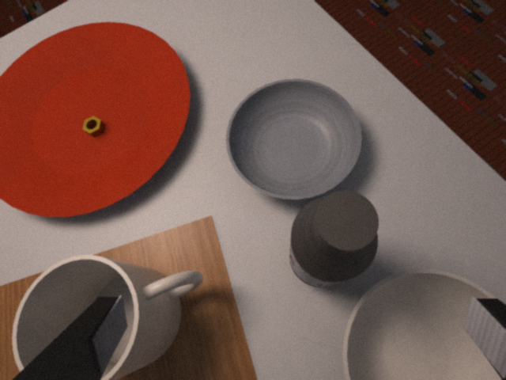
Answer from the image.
Tell me whether the jaws would still fall short of the bottle once pushed 8 centimetres along their axis. (Y/N)
=> N
The bowl at <415, 330> right of the gripper? (Y/N)
=> Y
From the tips of the fingers, how far is it to the bowl at <293, 138>? No need to be exact. Spell it out.
=> Twenty-five centimetres
To get my fingers lined up with the mug, which way and how far do I move sideways? No need to be exact. Spell it out.
=> Left sixteen centimetres
Is the nut still farther away than 50 centimetres along the line the tool tip is pointing? (Y/N)
=> N
